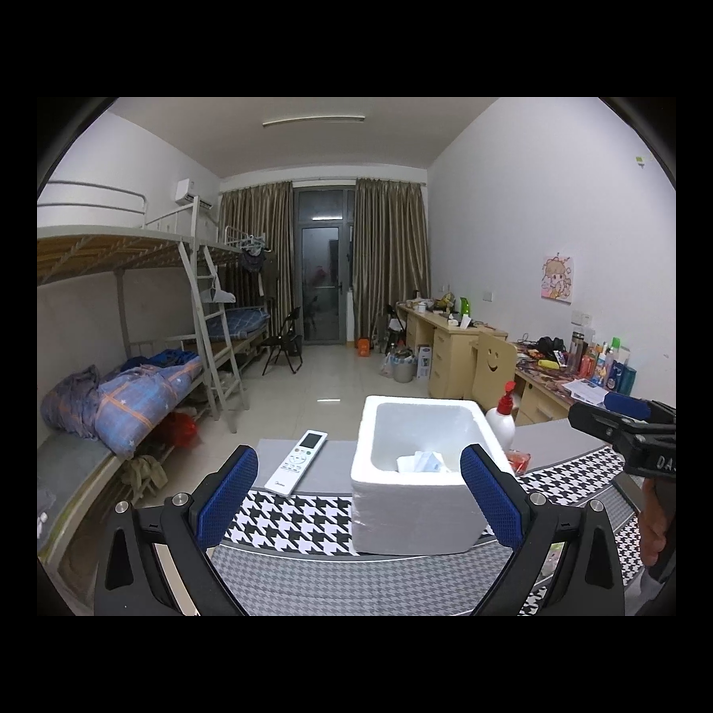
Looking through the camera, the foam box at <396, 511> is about 0.2 m away.
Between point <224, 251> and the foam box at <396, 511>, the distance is 2.6 m.
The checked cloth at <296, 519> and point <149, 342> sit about 2.2 m from each other.
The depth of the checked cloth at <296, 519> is 0.3 m.
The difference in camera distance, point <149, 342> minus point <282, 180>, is -1.3 m.
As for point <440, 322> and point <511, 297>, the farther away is point <440, 322>.
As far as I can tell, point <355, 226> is 3.2 m from the camera.
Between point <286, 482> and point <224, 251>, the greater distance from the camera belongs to point <224, 251>.
